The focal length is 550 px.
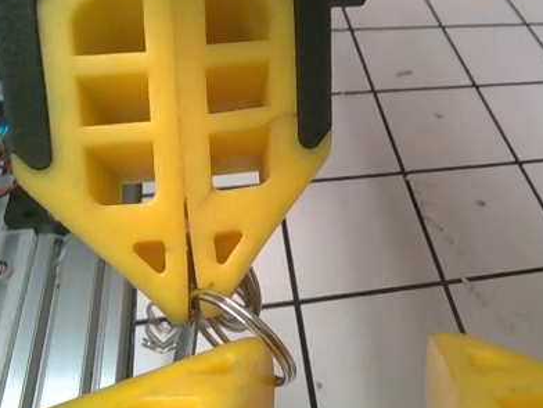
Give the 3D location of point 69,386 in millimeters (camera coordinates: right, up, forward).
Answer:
(-109, -99, 323)

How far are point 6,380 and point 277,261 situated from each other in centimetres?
16.7

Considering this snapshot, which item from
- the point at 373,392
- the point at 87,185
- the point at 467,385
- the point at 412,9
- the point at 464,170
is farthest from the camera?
the point at 412,9

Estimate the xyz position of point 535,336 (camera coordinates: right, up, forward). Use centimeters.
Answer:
(16.7, -8.4, 33.6)

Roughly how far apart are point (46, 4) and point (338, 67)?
44.4 cm

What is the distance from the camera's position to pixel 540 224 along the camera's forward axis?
0.39m

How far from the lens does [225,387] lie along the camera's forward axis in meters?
0.07

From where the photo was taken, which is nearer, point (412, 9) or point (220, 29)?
point (220, 29)

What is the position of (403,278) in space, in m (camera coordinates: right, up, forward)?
(0.089, -0.050, 0.364)

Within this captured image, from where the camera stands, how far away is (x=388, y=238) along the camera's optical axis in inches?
15.13

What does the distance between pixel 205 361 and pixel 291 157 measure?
0.04 meters

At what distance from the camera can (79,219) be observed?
0.301ft

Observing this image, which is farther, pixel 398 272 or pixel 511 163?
pixel 511 163

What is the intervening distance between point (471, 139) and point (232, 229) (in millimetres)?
398

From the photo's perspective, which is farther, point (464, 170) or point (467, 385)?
point (464, 170)

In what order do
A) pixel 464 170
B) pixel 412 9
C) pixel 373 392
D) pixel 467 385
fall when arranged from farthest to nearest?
pixel 412 9 → pixel 464 170 → pixel 373 392 → pixel 467 385

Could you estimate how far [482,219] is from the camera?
1.291 feet

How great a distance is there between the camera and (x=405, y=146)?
1.448ft

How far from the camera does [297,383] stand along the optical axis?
12.62 inches

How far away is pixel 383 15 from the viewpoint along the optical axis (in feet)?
1.85

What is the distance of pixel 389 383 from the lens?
0.32 m

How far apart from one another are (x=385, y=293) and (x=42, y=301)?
0.21 meters
